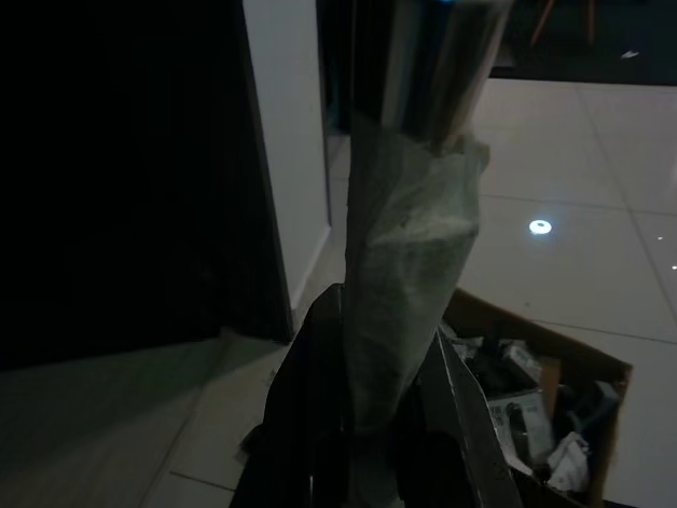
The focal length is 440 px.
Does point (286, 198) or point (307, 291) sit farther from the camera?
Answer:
My answer is point (307, 291).
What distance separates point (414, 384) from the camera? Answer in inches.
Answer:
Looks like 2.7in.
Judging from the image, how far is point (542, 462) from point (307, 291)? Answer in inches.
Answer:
Roughly 24.8in in a straight line.
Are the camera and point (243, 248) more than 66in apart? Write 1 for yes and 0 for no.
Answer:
0
